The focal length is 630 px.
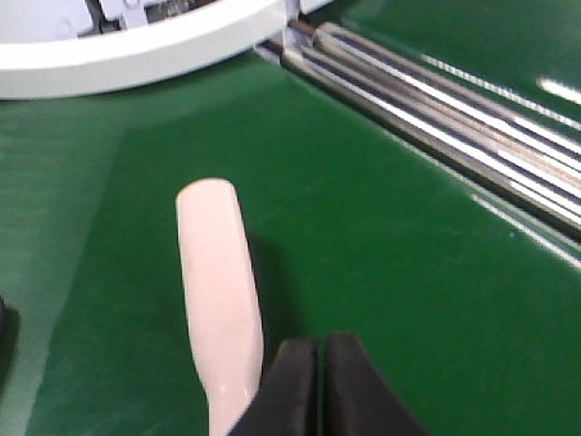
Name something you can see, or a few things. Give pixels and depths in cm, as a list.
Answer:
- broom (219,282): 34.0 cm

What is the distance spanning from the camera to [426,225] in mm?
429

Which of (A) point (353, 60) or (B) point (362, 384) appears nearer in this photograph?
(B) point (362, 384)

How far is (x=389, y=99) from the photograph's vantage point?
53.5 centimetres

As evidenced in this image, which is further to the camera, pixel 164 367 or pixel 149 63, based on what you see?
pixel 149 63

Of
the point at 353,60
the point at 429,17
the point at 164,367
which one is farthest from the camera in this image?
the point at 429,17

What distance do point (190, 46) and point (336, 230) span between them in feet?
0.79

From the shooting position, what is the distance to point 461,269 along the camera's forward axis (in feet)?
1.31

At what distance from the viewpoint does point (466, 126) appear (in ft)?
1.63

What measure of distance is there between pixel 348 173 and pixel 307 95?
0.360ft

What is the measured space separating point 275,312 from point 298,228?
0.07 meters

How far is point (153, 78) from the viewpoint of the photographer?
1.881 ft

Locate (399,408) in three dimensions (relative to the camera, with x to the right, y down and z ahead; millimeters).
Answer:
(15, 27, 88)

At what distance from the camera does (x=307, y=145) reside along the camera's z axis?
50.3cm

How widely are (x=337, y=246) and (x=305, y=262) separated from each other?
24 mm

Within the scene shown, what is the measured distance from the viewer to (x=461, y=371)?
350mm

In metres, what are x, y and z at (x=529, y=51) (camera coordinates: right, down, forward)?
(0.213, -0.149, 0.563)

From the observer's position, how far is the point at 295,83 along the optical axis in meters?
0.57
